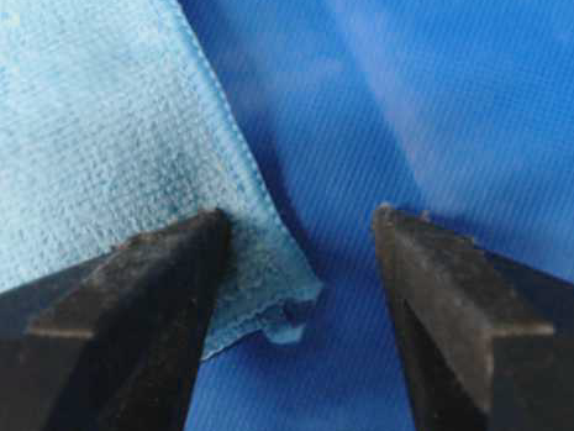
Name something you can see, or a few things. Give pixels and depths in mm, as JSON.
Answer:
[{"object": "towel", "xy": [46, 116], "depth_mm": 156}]

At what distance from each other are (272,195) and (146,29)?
41 millimetres

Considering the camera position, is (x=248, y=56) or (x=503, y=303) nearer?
(x=503, y=303)

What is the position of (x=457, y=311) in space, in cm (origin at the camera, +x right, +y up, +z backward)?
(2.1, -1.2, -9.8)

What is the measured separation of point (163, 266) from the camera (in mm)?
116

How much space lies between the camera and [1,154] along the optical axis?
0.510 ft

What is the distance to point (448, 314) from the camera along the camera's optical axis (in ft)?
0.333

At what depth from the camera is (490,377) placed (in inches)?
3.36

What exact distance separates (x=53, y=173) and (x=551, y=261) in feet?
0.320

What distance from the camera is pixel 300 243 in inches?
6.17

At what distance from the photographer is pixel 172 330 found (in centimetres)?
12.4

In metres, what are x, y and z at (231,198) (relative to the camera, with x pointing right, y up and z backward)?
(-0.011, 0.003, -0.153)

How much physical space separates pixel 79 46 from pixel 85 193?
0.095ft

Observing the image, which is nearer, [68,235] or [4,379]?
[4,379]

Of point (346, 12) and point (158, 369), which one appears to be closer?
point (158, 369)

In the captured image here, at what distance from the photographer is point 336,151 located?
6.22 inches

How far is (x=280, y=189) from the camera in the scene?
0.517 ft

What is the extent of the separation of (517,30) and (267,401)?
0.291 feet
